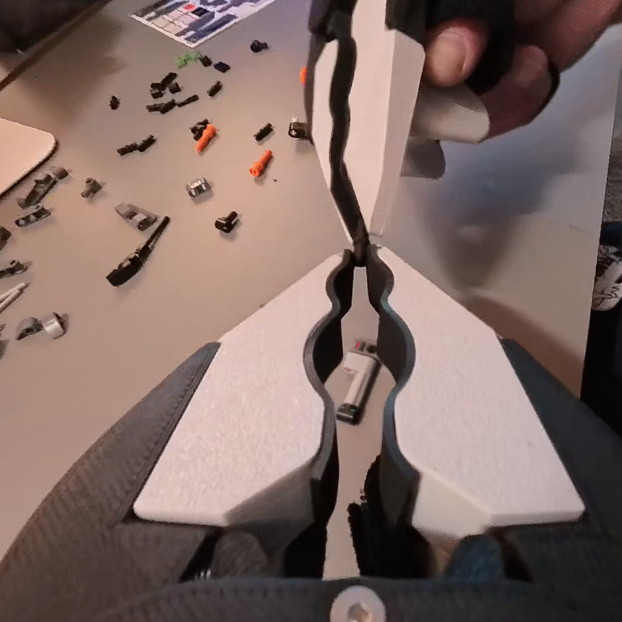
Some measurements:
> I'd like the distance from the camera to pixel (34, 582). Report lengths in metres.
~0.061 metres.
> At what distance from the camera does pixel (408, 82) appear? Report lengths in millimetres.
~145 millimetres.
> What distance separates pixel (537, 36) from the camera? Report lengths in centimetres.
~19.5 centimetres.
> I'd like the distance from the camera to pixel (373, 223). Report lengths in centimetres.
~14.8 centimetres.
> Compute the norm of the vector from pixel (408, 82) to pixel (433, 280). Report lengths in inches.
~4.4 inches.
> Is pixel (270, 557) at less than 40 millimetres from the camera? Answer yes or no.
No.
